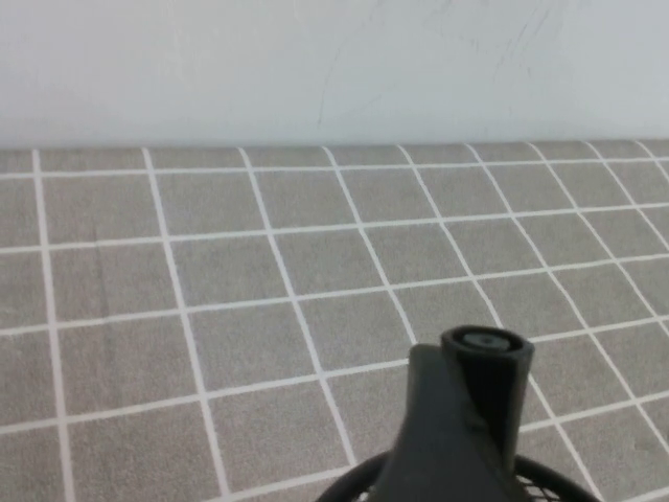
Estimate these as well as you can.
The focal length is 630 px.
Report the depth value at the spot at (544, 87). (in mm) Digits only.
372

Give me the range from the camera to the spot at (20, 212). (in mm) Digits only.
281

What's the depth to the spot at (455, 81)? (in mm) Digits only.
347

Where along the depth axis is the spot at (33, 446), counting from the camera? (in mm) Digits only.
217

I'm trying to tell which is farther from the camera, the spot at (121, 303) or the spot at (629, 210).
spot at (629, 210)

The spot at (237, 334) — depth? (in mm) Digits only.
267

